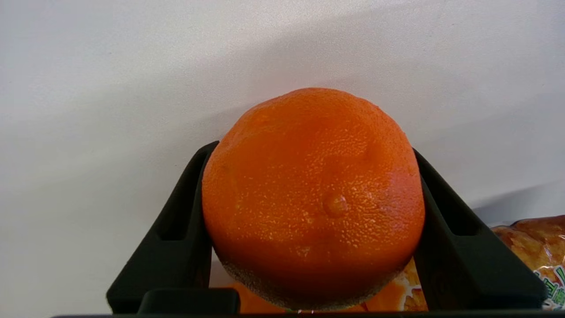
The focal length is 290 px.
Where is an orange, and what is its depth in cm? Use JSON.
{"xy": [312, 199], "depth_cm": 6.9}
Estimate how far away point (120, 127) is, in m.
0.143
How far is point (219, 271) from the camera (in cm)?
16.5
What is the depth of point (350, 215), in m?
0.069
